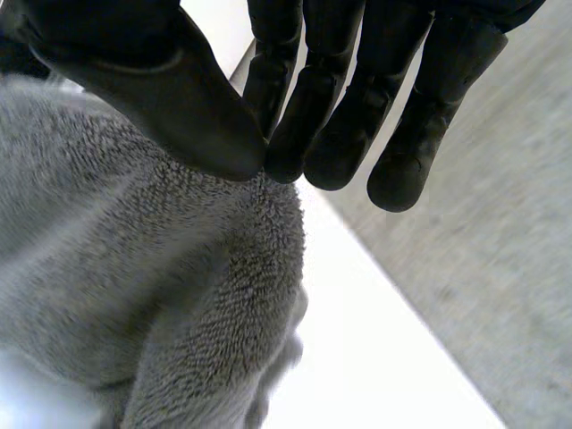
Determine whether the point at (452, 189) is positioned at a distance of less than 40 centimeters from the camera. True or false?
false

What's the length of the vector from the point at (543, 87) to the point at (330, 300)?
492 millimeters

